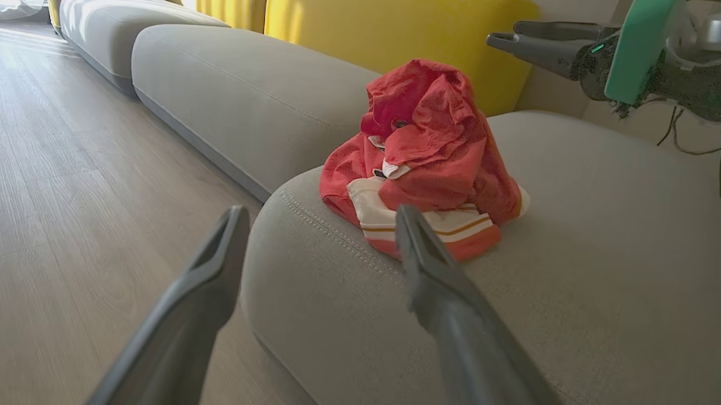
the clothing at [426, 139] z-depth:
16.3 inches
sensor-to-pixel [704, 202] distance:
30.4 inches
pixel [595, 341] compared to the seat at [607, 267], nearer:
pixel [595, 341]
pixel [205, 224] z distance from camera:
36.9 inches
